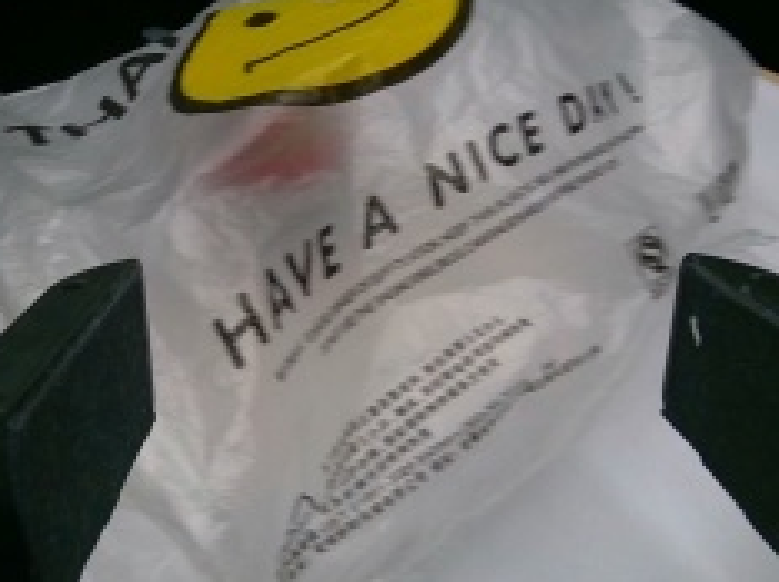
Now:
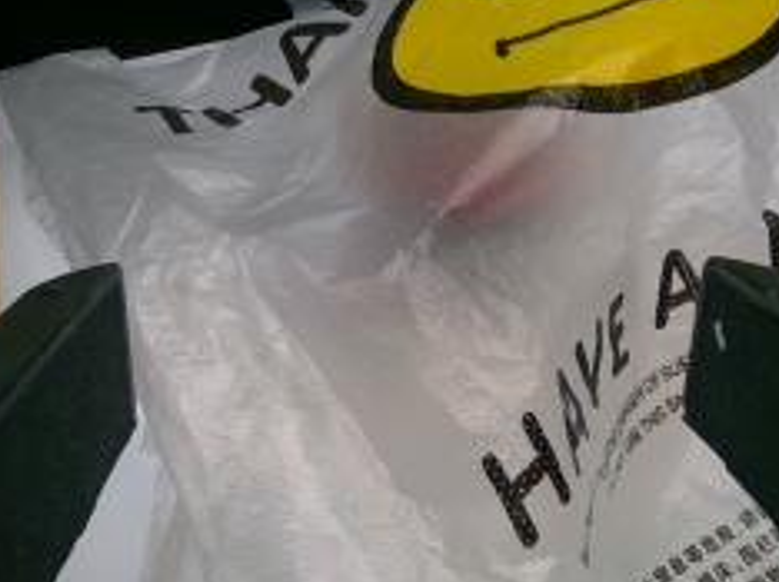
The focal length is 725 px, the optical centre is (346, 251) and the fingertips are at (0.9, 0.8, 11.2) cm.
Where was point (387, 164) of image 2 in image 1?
[170, 151]
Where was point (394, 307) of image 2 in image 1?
[160, 238]
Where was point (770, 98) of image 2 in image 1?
[434, 89]
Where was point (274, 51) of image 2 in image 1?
[115, 78]
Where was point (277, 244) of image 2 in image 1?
[95, 210]
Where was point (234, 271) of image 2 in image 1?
[67, 231]
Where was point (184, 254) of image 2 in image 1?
[31, 222]
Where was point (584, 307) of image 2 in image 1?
[296, 232]
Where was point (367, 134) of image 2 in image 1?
[162, 133]
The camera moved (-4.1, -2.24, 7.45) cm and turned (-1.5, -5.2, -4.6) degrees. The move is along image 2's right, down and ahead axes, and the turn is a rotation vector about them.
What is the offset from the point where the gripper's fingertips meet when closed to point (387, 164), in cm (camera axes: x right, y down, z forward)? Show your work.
Match in image 1: (170, 151)
Lens distortion: small
Corrected for the turn = (170, 151) rotated by (1.5, 5.2, 4.6) degrees = (247, 122)
Disparity in x = 247 - 387 = -140 px
Pixels from centre = 247 - 346 = -99 px
Depth = (focal length * move right - pixels from centre * move ahead) / disparity = (725 * (-4.1) - (-99) * 7.45) / (-140) = (-2972.5 - (-737.55)) / (-140) = -2234.95 / (-140) = 16.0 cm
Right of the camera = (x - centre x) * depth / focal length = (387 - 346) * 16.0 / 725 = 0.9 cm
Down from the camera = (y - centre y) * depth / focal length = (164 - 251) * 16.0 / 725 = -1.9 cm
Offset = (right, down, depth) - fingertips = (0.9, -1.9, 16.0) - (0.9, 0.8, 11.2) = (0.0, -2.7, 4.8) cm
Would the fingertips close on that exact spot? no
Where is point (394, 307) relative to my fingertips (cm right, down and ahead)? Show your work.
Match in image 1: (160, 238)
Lens distortion: small
Corrected for the turn = (160, 238) rotated by (1.5, 5.2, 4.6) degrees = (231, 207)
Disparity in x = 231 - 394 = -163 px
Pixels from centre = 231 - 346 = -115 px
Depth = (focal length * move right - pixels from centre * move ahead) / disparity = (725 * (-4.1) - (-115) * 7.45) / (-163) = (-2972.5 - (-856.75)) / (-163) = -2115.75 / (-163) = 13.0 cm
Right of the camera = (x - centre x) * depth / focal length = (394 - 346) * 13.0 / 725 = 0.9 cm
Down from the camera = (y - centre y) * depth / focal length = (307 - 251) * 13.0 / 725 = 1.0 cm
Offset = (right, down, depth) - fingertips = (0.9, 1.0, 13.0) - (0.9, 0.8, 11.2) = (0.0, 0.2, 1.8) cm
Would the fingertips close on that exact spot? no
